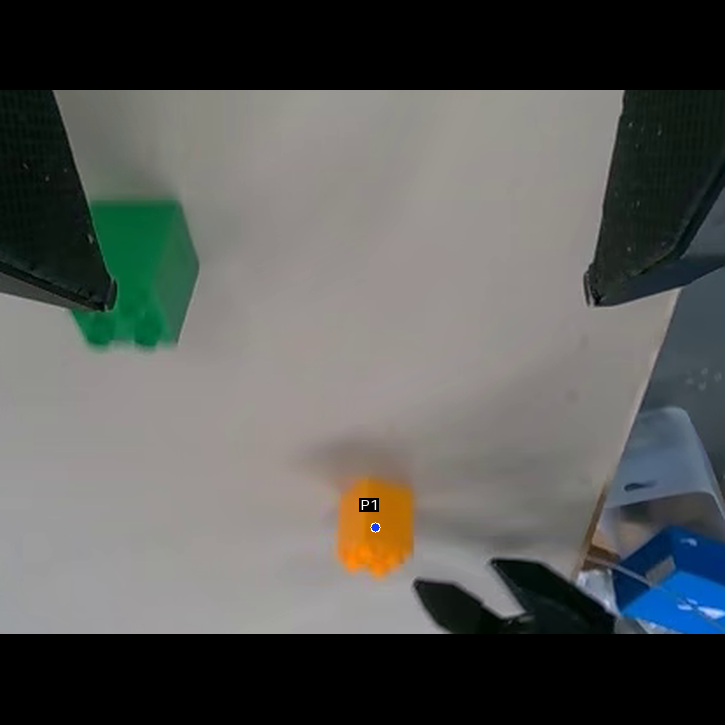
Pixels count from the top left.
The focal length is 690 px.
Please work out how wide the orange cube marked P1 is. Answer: I'd say 0.039 metres.
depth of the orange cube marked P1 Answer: Its depth is about 0.348 metres.
